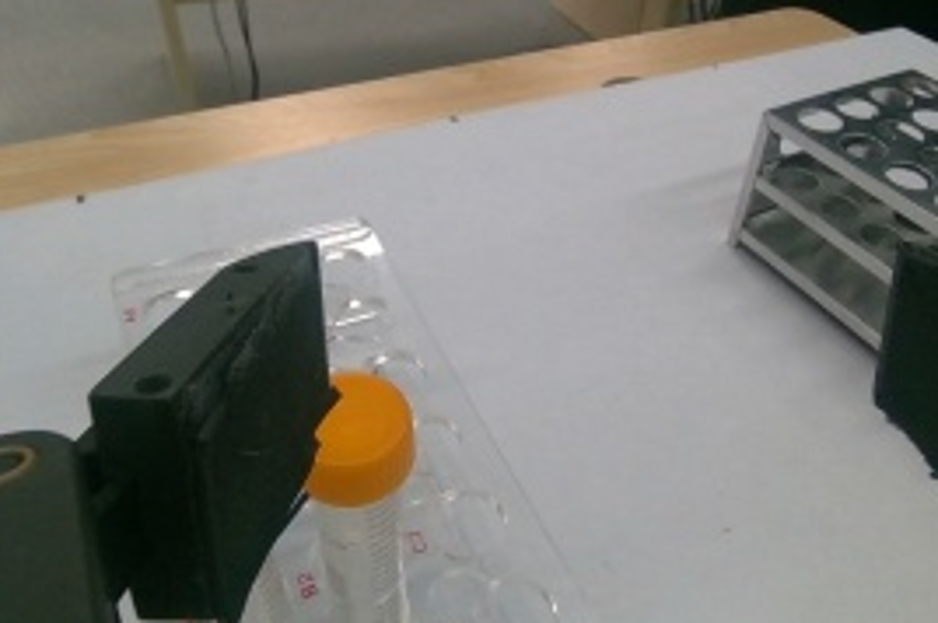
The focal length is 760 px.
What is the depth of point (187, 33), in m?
1.481
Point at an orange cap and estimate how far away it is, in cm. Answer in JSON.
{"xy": [369, 446], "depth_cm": 12.3}
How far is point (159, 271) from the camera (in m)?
0.225
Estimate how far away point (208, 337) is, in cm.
7.2
